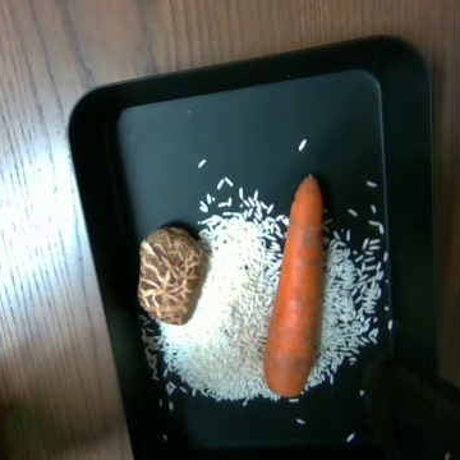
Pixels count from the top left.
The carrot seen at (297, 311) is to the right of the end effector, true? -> Yes.
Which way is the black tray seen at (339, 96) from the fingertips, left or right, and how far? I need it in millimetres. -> Right by 98 millimetres.
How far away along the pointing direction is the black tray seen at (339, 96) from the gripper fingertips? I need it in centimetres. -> 17.8 centimetres.
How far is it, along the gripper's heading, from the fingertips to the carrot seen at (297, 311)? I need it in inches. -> 5.2 inches.
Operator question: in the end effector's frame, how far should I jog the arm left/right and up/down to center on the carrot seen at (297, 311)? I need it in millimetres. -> Right by 77 millimetres / down by 81 millimetres.
